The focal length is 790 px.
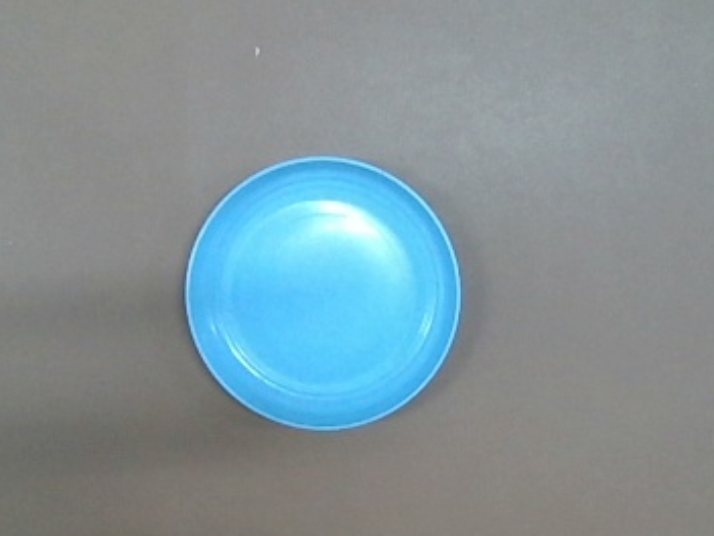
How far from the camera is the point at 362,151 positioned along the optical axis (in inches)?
22.65

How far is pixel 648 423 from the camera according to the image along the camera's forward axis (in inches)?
23.43

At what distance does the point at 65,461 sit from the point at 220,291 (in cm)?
18.6

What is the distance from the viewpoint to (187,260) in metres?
0.583

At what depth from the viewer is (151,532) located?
23.74 inches

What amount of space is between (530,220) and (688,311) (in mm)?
140

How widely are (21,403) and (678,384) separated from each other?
1.651 ft

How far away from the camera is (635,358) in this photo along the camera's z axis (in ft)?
1.937

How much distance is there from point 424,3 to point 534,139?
0.403 feet

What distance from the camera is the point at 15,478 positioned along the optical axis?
0.599 metres

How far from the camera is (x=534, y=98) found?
572 mm

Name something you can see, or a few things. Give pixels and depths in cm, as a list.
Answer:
- plate (323, 293): 57.8 cm

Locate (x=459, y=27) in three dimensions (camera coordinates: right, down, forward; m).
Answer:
(0.072, -0.168, 0.568)

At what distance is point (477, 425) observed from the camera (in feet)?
1.952

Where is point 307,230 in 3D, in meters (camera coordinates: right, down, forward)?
(-0.036, -0.026, 0.574)
